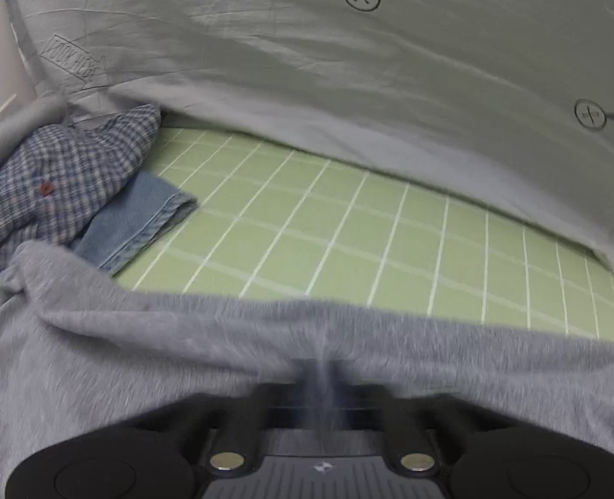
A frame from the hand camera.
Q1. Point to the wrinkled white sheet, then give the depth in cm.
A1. (366, 97), 26 centimetres

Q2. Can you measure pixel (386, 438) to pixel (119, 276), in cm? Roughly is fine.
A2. 21 centimetres.

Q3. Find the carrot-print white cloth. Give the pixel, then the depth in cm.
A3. Not in this picture.

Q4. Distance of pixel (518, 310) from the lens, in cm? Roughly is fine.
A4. 19 centimetres.

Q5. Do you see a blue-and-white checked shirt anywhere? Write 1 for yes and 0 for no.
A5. 1

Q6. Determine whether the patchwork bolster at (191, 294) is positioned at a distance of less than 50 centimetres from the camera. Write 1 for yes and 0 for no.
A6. Patchwork bolster not visible.

